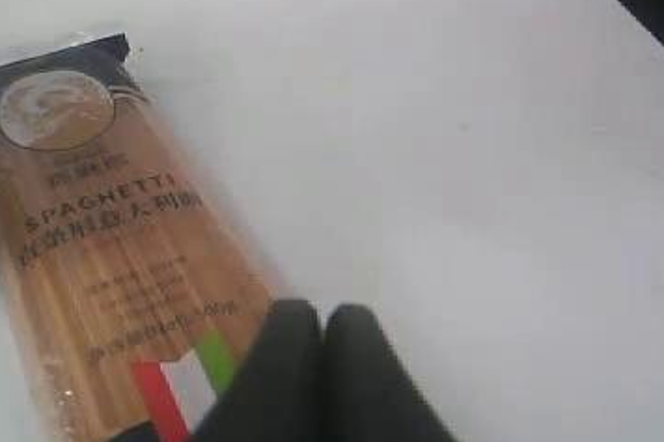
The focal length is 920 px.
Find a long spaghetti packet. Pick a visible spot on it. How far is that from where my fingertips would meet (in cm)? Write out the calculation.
Where the fingertips would meet: pixel (316, 371), depth: about 12.0 cm
Long spaghetti packet: pixel (138, 297), depth: about 32.1 cm
Forward = object depth - fingertip depth = 32.1 - 12.0 = 20.1 cm
Right of the fingertips: about -6.3 cm
Down from the fingertips: about 2.8 cm
Distance = sqrt(forward^2 + right^2 + down^2) = sqrt(20.1^2 + (-6.3)^2 + 2.8^2) = 21.2 cm
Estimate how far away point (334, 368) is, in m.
0.097
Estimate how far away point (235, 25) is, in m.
0.540
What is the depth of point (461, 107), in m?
0.455
